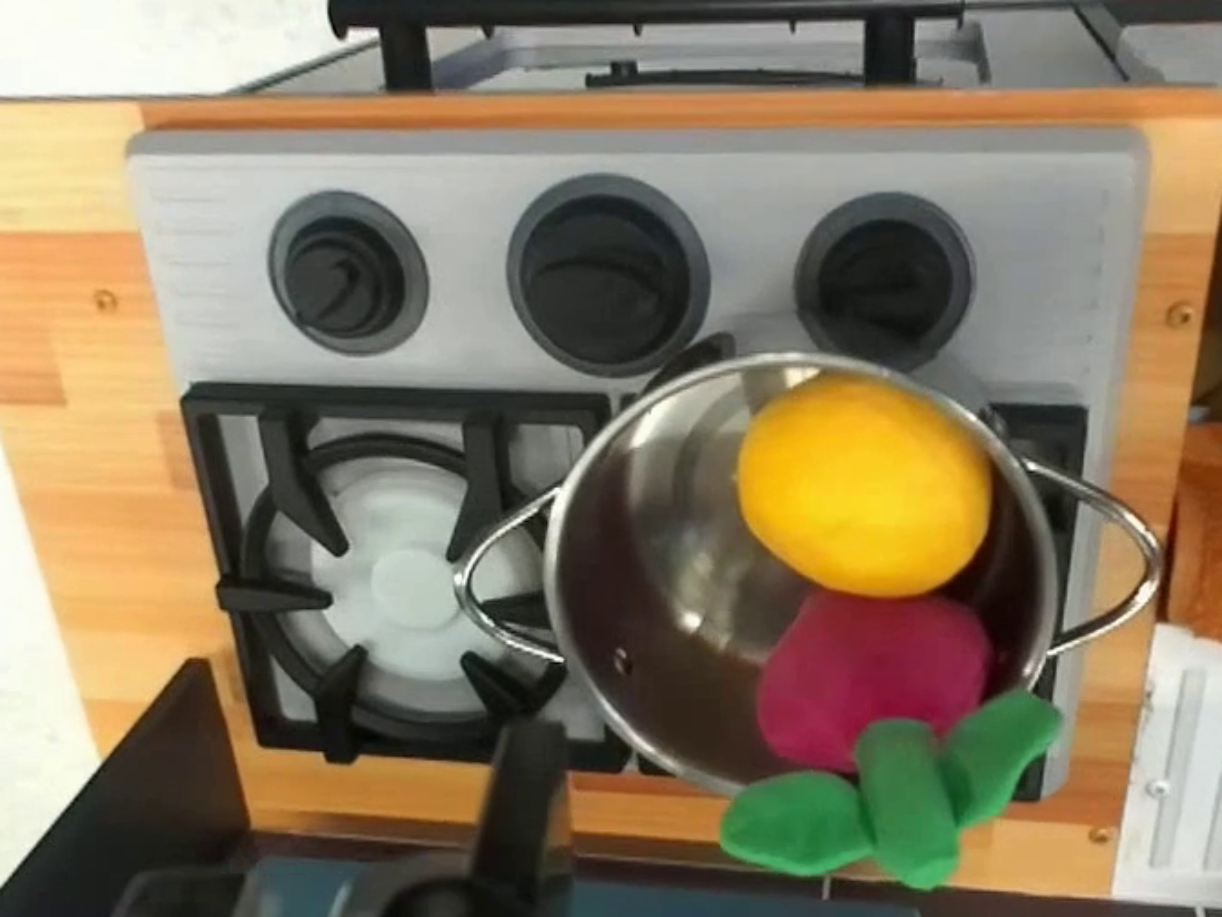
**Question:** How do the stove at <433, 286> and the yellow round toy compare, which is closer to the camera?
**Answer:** The yellow round toy.

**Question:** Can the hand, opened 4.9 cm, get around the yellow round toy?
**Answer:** No.

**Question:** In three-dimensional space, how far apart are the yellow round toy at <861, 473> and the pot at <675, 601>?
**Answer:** 9.4 cm.

